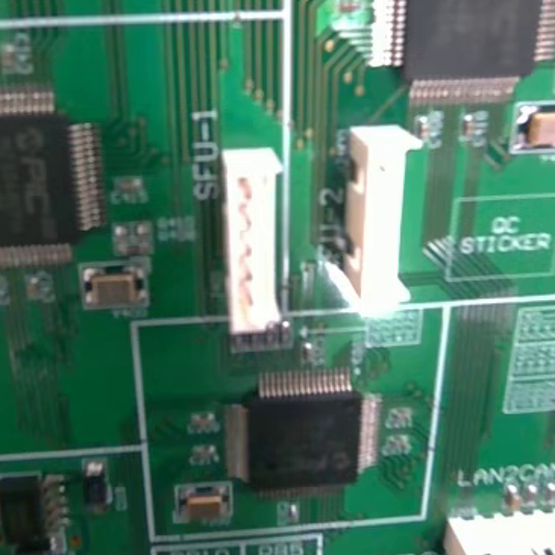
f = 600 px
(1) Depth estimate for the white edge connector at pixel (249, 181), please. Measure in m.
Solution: Close to 0.041 metres.
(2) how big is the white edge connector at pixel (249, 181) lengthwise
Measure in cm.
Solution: Estimated 1.3 centimetres.
